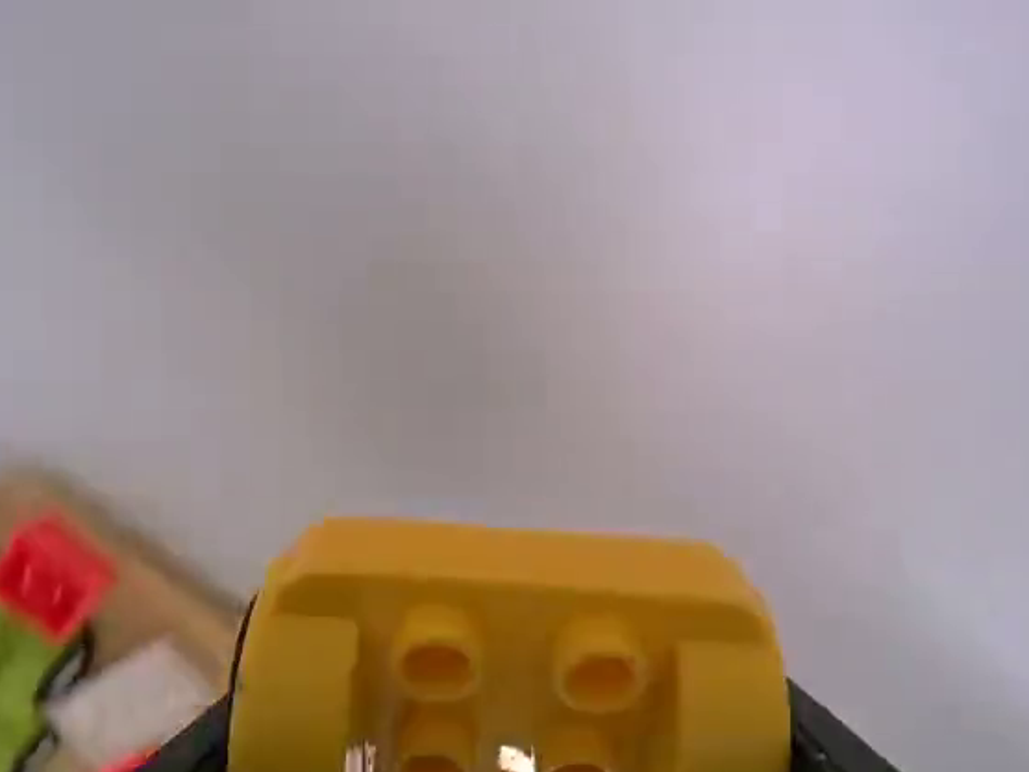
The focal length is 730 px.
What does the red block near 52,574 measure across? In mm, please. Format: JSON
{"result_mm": 36}
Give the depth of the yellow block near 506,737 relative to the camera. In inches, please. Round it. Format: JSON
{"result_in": 3}
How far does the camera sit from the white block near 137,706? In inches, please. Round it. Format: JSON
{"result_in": 11}
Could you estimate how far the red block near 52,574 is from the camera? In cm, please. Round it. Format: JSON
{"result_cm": 24}
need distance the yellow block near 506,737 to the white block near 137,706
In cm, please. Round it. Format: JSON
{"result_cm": 25}
